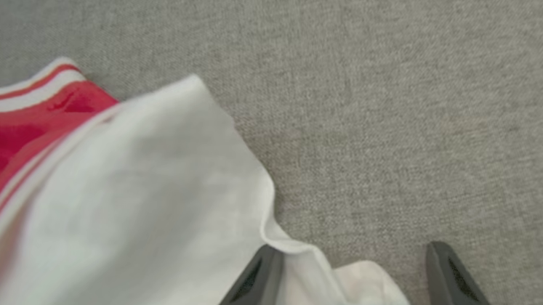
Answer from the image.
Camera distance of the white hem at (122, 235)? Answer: 91 mm
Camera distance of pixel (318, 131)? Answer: 110 mm
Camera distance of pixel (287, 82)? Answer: 123 mm
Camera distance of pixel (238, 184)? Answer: 98 mm
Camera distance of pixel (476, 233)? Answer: 80 mm
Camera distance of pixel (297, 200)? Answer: 102 mm
